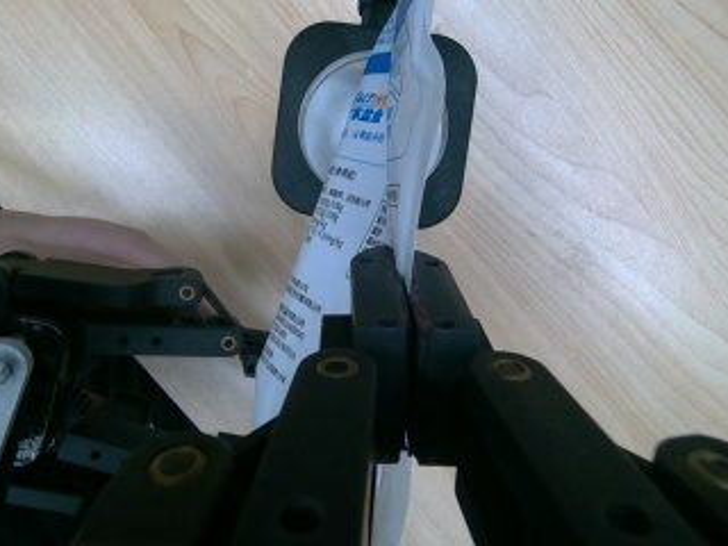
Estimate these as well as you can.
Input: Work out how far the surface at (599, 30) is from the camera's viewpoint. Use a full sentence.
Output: Looking through the camera, the surface at (599, 30) is about 26.4 centimetres away.
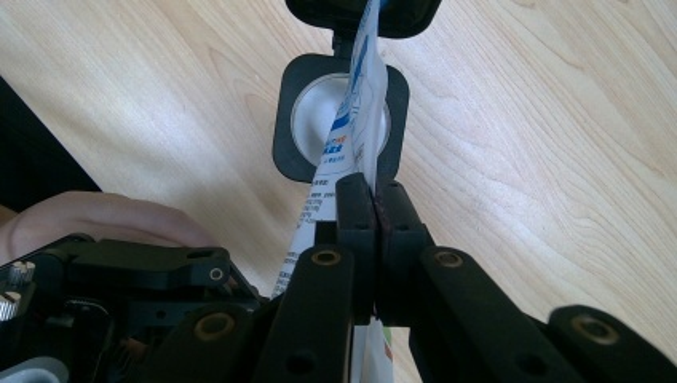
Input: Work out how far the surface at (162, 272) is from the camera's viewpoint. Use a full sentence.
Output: Looking through the camera, the surface at (162, 272) is about 12.3 centimetres away.
